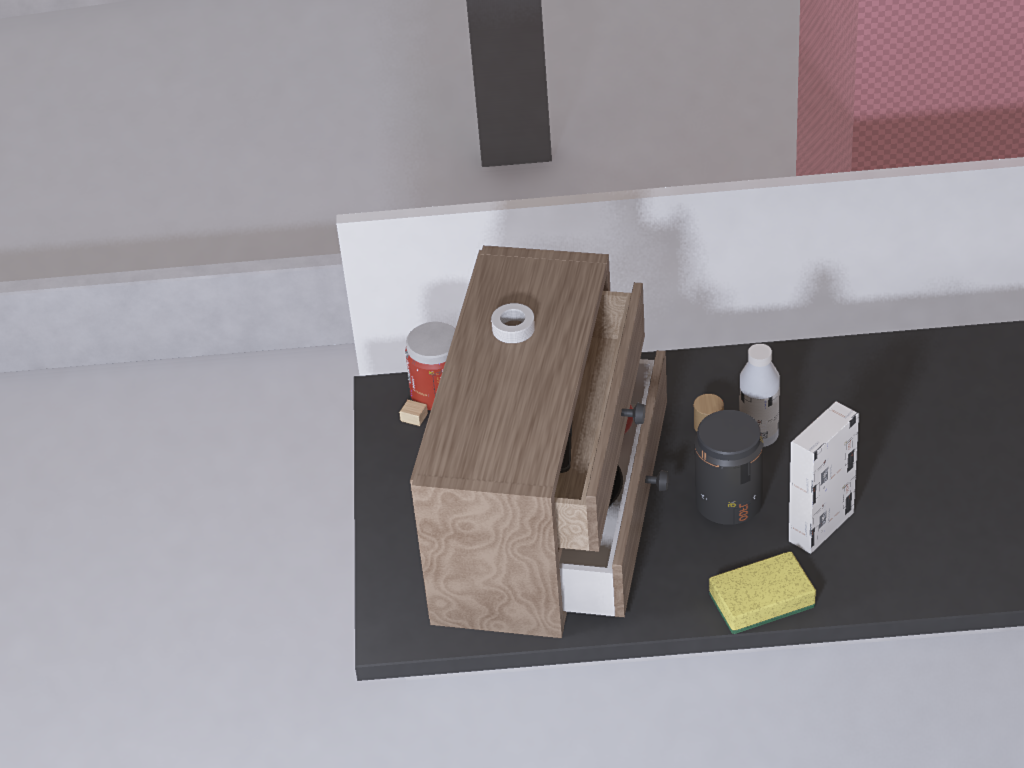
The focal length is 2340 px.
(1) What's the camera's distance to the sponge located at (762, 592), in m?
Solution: 2.89 m
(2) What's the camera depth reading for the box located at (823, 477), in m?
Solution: 2.90 m
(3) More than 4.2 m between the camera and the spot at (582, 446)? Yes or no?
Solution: no
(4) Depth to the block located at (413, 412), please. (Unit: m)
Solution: 3.18 m
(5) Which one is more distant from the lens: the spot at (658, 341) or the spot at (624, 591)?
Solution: the spot at (658, 341)
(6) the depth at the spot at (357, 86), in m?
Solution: 5.28 m
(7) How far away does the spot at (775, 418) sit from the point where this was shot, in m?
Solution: 3.09 m
